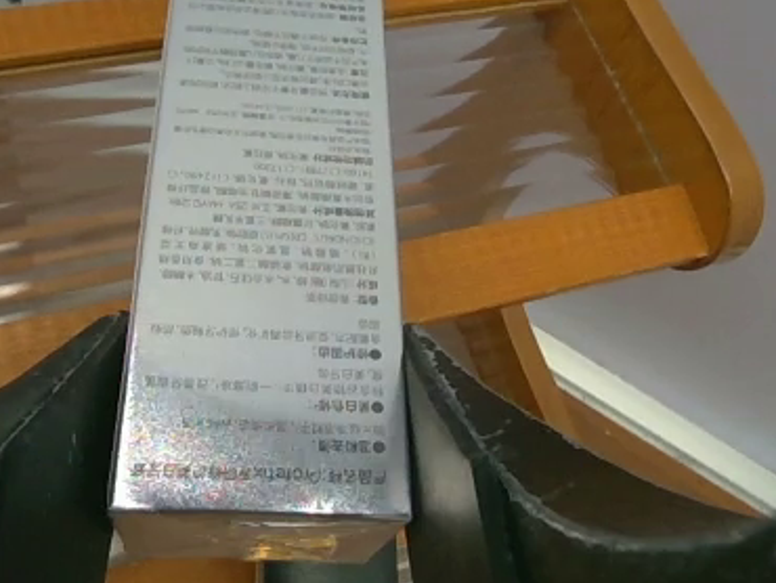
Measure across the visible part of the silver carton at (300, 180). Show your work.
Physical span ≈ 4.1 cm
Edge pixels: (149, 180), (391, 180)
Apparent span = 391 - 149 = 242 px
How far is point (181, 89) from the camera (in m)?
0.147
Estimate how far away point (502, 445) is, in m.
0.088
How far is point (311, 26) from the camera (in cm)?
15.8
